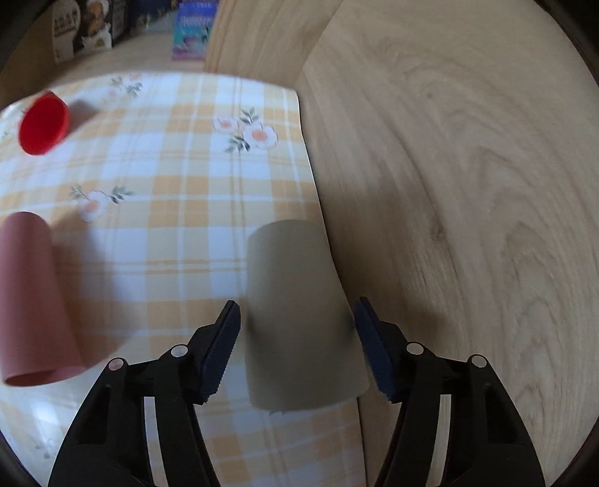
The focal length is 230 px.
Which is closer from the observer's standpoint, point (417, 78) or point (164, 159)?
point (417, 78)

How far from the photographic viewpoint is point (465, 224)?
0.311 feet

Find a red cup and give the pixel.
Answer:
(43,124)

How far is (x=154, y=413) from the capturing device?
109 mm

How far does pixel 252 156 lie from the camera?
0.21 metres

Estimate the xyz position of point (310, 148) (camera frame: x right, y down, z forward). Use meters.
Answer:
(0.017, -0.114, 0.243)

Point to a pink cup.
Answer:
[34,296]

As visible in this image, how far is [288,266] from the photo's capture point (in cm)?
12.2

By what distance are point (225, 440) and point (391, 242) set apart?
0.609ft

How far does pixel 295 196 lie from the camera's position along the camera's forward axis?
215 mm

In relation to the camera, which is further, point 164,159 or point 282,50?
point 282,50

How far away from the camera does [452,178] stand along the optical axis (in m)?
0.10

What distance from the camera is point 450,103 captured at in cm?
8.9

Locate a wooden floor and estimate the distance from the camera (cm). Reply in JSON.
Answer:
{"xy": [468, 187], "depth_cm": 9.0}

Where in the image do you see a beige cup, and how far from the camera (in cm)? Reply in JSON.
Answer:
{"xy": [300, 311], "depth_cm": 10.9}

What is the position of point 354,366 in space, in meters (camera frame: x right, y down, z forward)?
(0.028, 0.056, 0.098)

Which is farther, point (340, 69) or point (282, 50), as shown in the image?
point (282, 50)

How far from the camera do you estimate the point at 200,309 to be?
150 mm

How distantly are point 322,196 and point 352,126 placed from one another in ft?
0.26

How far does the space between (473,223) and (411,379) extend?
81 mm

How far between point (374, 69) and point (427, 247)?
145 millimetres
